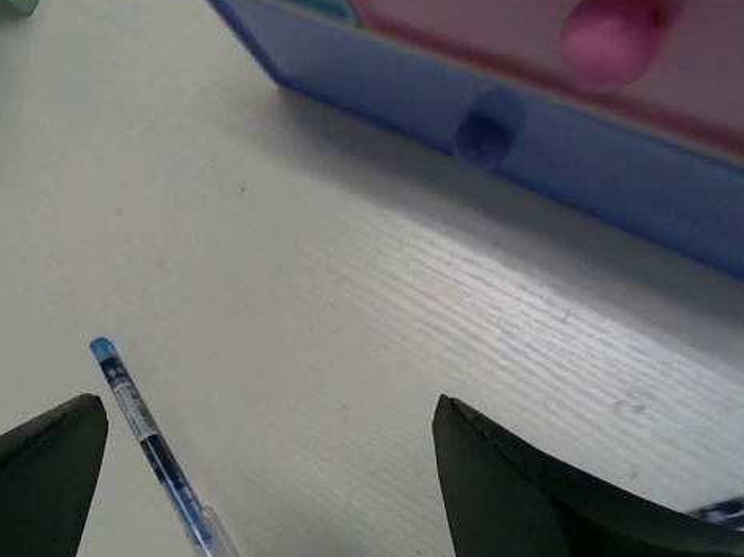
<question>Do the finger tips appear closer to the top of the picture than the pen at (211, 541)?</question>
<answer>Yes.</answer>
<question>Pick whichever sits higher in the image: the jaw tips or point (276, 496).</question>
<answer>The jaw tips.</answer>
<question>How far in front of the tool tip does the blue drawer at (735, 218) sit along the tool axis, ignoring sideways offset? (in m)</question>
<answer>0.056 m.</answer>
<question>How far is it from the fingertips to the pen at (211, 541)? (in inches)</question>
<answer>5.6 in.</answer>
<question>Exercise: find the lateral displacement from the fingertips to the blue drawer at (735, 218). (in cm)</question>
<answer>Right 13.0 cm.</answer>
